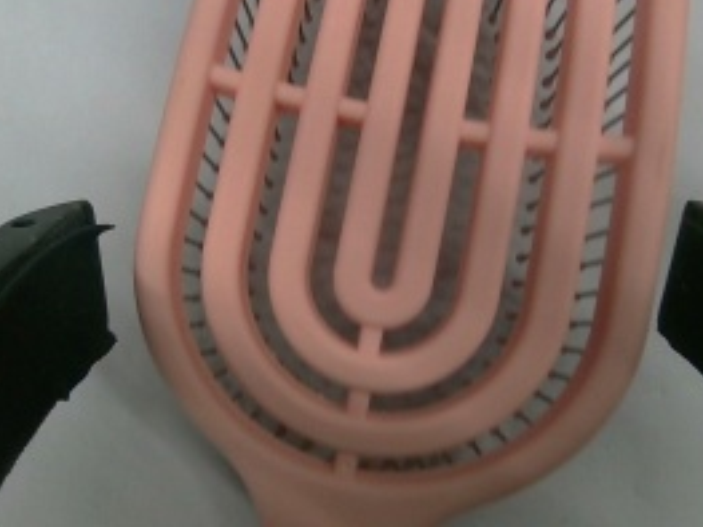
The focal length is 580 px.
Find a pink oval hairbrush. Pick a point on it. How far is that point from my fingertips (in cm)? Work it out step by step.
Where the fingertips would meet: at (379, 239), depth ≈ 11.2 cm
Pink oval hairbrush: at (418, 375), depth ≈ 8.5 cm
Ahead = object depth - fingertip depth = 8.5 - 11.2 = -2.7 cm
Right of the fingertips ≈ 0.4 cm
Down from the fingertips ≈ 1.8 cm
Distance = √(ahead² + right² + down²) = √((-2.7)² + 0.4² + 1.8²) = 3.3 cm
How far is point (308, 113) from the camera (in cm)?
8.5
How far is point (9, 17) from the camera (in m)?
0.122
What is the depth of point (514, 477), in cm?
8.4
